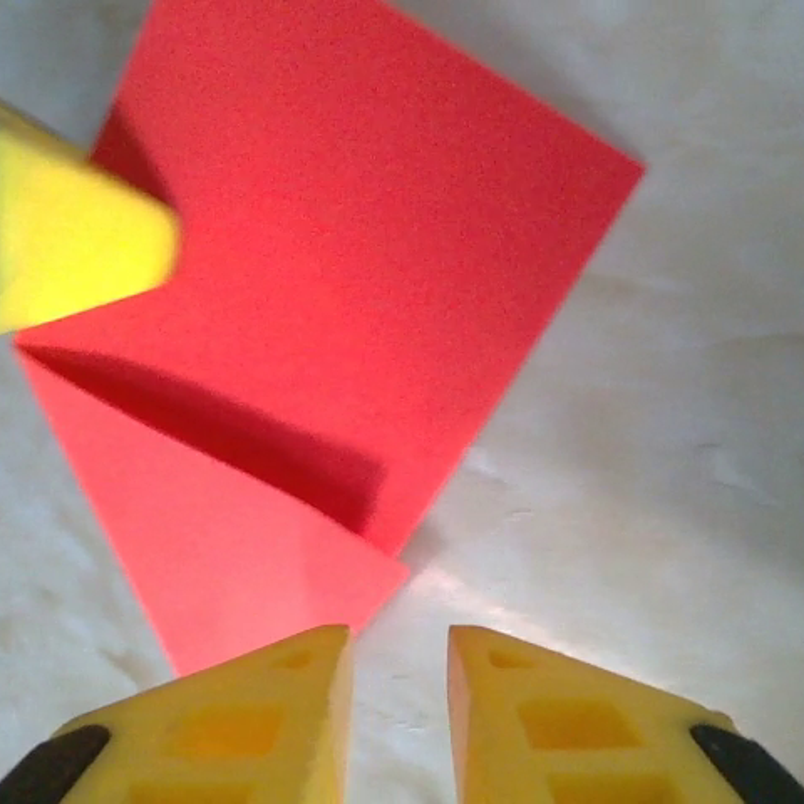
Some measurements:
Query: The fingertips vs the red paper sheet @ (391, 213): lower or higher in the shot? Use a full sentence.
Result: The fingertips are lower in the shot.
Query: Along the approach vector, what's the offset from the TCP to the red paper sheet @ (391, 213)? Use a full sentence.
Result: The gripper's remaining advance to be level with the red paper sheet @ (391, 213) is 7.6 centimetres.
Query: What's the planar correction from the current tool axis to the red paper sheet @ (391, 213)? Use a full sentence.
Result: The alignment correction needed for the red paper sheet @ (391, 213) in the tool frame is 0.2 centimetres to the left and 4.9 centimetres up.
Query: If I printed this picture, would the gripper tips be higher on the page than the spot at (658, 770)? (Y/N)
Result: Y.
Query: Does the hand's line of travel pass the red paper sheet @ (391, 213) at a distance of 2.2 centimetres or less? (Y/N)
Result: N
